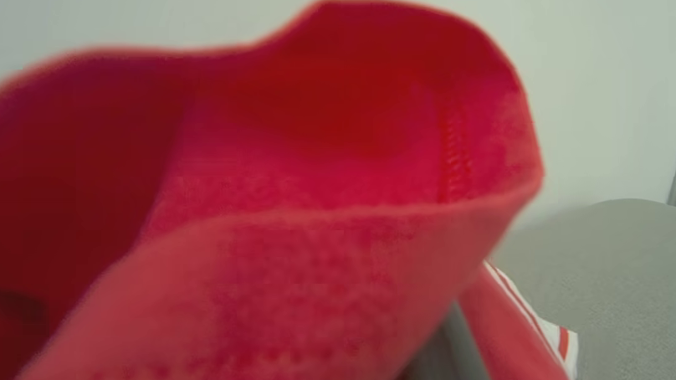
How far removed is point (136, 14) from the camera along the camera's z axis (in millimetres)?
364

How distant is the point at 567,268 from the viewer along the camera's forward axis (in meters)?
0.483

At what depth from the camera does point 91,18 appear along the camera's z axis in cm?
35.2

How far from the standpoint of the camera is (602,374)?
324mm

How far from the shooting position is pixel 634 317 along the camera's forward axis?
0.391 m

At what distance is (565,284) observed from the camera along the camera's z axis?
451mm

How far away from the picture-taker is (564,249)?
1.733 feet

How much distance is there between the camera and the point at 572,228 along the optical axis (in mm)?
592
